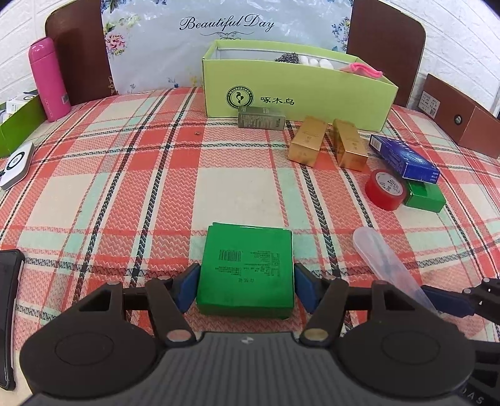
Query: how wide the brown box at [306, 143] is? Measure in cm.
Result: roughly 3.0 centimetres
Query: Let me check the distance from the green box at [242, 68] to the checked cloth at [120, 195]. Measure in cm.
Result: roughly 20.3 centimetres
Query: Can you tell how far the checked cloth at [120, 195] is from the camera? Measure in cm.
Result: roughly 20.6 centimetres
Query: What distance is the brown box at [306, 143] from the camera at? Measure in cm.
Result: roughly 23.2 centimetres
